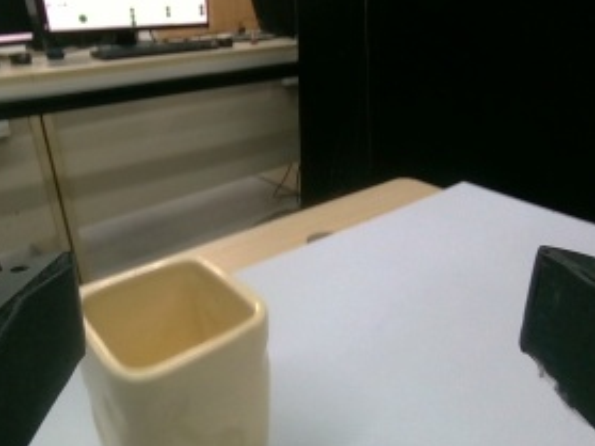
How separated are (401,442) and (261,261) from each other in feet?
0.89

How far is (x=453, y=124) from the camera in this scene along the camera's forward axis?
4.306 feet

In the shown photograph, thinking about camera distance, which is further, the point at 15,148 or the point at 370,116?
the point at 370,116

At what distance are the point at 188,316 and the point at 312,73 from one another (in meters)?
1.23

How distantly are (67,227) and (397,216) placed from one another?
1.18m

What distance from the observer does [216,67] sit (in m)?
1.49

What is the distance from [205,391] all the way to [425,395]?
0.18m

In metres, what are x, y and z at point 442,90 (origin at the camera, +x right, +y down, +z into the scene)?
(0.393, -0.361, 1.311)

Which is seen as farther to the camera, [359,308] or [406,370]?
[359,308]

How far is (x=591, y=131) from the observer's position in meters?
1.03

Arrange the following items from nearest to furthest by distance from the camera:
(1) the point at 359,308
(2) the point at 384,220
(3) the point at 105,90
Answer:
1. (1) the point at 359,308
2. (2) the point at 384,220
3. (3) the point at 105,90

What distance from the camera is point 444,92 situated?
51.39 inches

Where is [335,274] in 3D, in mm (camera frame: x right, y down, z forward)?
(37, 51, 464)

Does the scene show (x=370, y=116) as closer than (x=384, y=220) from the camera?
No

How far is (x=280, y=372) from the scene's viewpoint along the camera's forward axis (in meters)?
0.34

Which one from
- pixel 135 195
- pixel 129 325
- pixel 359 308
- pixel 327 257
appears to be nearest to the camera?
pixel 129 325

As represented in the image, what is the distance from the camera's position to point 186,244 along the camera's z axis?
6.013ft

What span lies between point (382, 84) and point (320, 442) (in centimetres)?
134.2

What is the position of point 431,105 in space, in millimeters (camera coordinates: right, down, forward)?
(376, -331, 1352)

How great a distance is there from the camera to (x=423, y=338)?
0.38 meters

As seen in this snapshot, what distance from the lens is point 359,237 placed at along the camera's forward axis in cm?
53.6

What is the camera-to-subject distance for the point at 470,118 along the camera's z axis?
1.26 meters

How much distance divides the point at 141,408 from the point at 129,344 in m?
0.08
